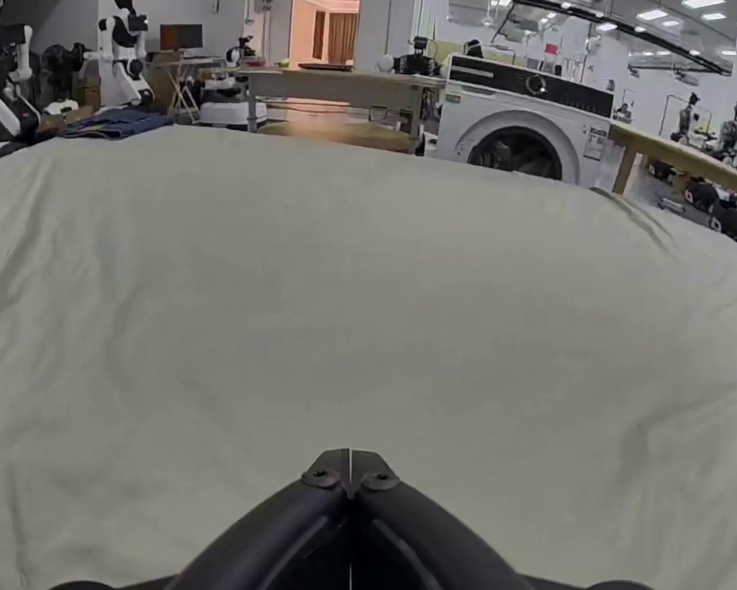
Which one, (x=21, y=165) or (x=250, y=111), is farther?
(x=250, y=111)

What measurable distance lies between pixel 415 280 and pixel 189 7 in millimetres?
6229

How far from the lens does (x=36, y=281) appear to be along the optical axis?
302mm

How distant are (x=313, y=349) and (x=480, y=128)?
1183mm

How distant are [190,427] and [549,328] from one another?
310 millimetres

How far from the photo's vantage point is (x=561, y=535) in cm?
17.8

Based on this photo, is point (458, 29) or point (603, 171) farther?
point (458, 29)

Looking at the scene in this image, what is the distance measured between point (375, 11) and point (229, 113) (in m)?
3.321

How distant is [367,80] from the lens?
1309mm

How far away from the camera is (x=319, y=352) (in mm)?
287

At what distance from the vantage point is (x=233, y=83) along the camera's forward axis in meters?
3.249

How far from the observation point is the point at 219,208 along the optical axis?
19.35 inches

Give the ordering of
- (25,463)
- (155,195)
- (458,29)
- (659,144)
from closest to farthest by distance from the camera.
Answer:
(25,463), (155,195), (659,144), (458,29)

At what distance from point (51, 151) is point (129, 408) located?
894mm

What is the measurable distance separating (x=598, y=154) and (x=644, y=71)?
7325 millimetres

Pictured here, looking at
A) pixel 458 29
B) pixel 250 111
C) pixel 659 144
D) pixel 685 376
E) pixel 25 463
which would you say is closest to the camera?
pixel 25 463

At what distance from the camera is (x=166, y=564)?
0.471ft

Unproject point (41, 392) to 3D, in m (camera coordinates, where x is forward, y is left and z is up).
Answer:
(0.206, 0.228, -0.071)

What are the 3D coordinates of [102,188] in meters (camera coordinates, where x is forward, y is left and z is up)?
(0.517, 0.426, 0.170)

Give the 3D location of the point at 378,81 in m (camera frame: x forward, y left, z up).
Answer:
(1.302, -0.042, 0.783)

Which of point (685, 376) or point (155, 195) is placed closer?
point (685, 376)

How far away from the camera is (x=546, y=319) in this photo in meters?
0.355

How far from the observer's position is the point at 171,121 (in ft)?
3.328
